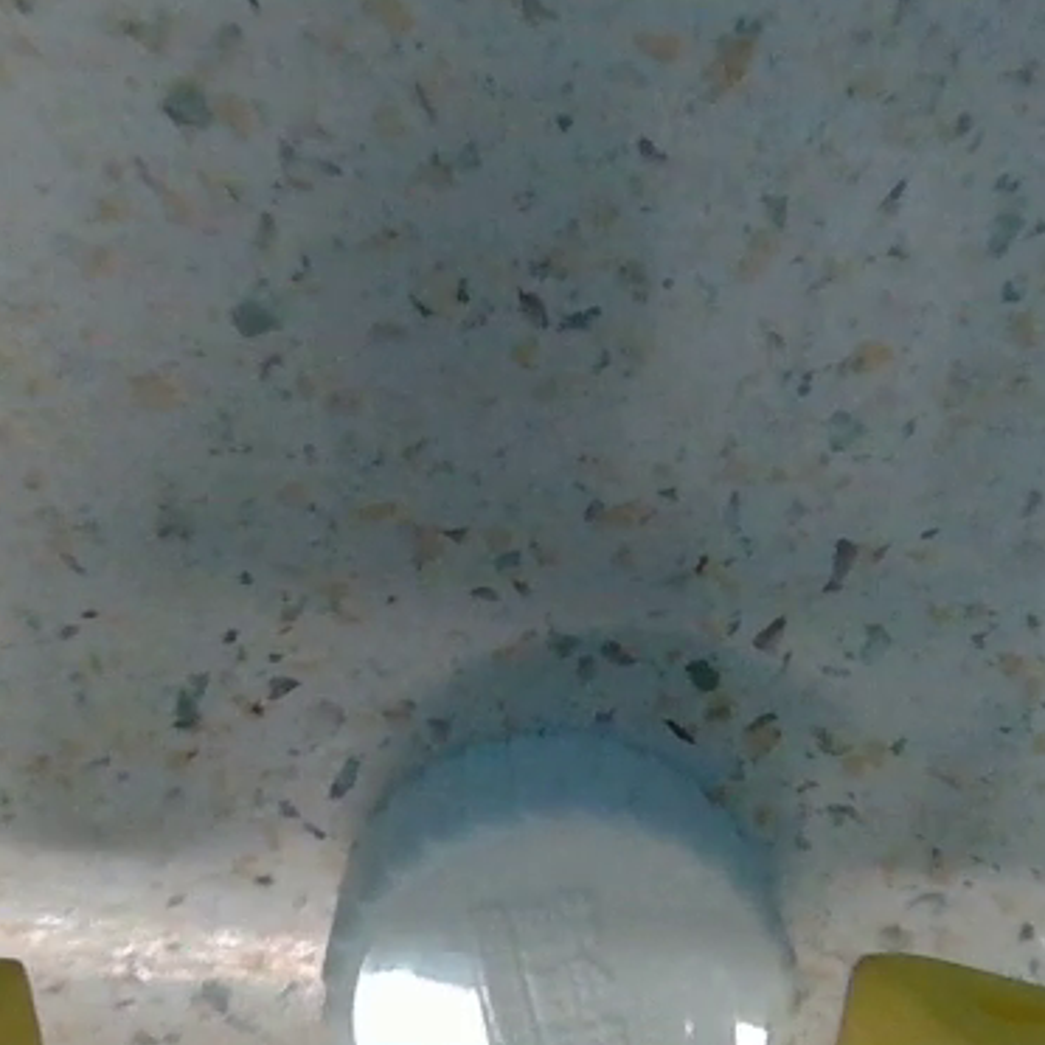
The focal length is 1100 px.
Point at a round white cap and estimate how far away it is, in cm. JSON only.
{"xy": [557, 998], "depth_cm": 9.3}
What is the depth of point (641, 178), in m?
0.089
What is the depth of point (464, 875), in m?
0.092
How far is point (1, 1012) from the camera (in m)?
0.086
